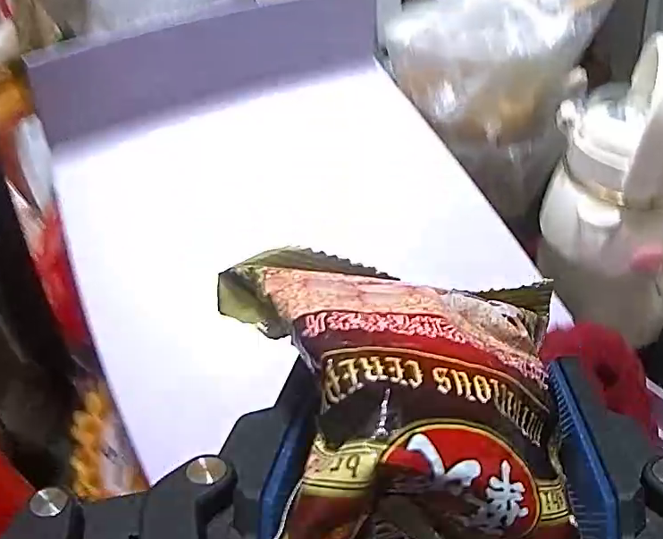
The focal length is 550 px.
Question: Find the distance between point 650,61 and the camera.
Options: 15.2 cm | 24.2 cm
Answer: 24.2 cm

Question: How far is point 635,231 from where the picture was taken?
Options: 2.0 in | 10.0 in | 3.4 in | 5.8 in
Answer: 10.0 in

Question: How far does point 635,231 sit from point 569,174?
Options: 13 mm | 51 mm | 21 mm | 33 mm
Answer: 51 mm

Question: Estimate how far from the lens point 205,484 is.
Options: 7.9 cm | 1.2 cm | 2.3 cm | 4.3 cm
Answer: 7.9 cm

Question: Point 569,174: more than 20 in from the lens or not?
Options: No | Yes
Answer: No

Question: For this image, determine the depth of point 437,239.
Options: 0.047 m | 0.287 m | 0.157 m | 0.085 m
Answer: 0.287 m

